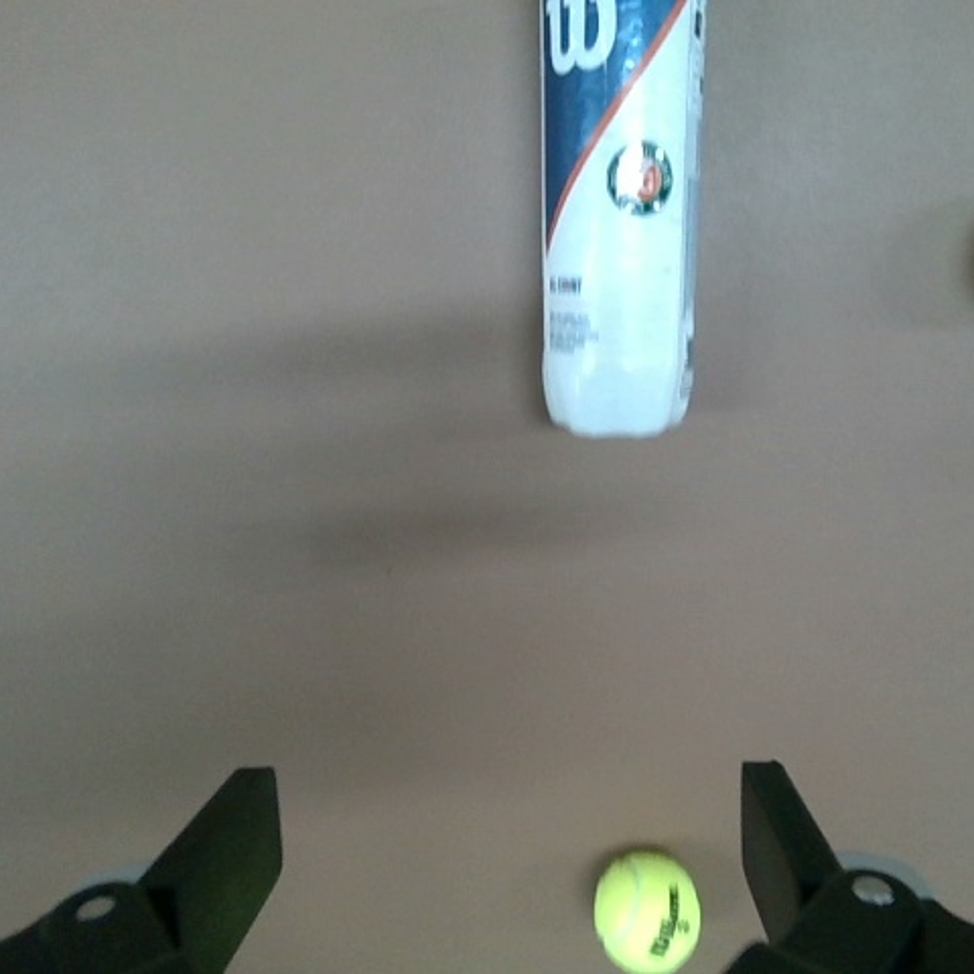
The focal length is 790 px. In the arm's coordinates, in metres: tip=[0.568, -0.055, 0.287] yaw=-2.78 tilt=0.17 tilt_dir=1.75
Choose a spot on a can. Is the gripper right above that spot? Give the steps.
Can: at (619, 214)
Where the gripper would land: (554, 449)
Error right in the image: about 0.032 m
Error up in the image: about 0.122 m
Image right, in the arm's axes = (cos(yaw), sin(yaw)) = (cos(-2.78), sin(-2.78)) = (-0.935, -0.354)
Image up, in the arm's axes = (-sin(yaw), cos(yaw)) = (0.354, -0.935)
Move = error right * image right + error up * image up = 0.032 * (-0.935, -0.354) + 0.122 * (0.354, -0.935) = (0.013, -0.125) m
New position = tip + move = (0.568, -0.055) + (0.013, -0.125) = (0.581, -0.180) m
Distance to move = sqrt(0.013^2 + (-0.125)^2) = 0.126 m
Lined up (within 0.02 m)? 0.126 >= 0.02, so no
